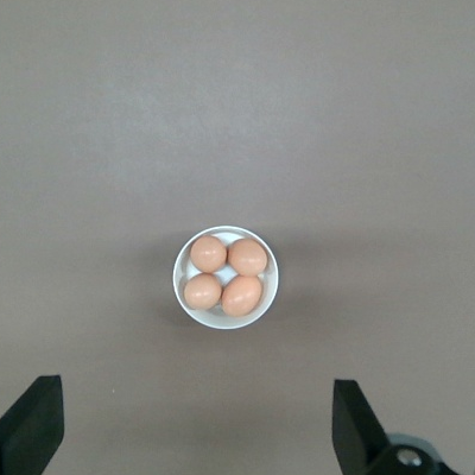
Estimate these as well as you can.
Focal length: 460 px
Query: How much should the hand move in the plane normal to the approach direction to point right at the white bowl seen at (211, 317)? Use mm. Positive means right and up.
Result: (-9, -93)
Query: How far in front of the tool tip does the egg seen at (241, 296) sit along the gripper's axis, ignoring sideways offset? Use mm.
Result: 350
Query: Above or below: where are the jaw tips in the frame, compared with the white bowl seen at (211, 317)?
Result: below
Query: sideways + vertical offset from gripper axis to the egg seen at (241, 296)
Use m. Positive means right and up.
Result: (+0.025, -0.065)
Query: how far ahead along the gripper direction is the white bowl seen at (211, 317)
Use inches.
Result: 14.1
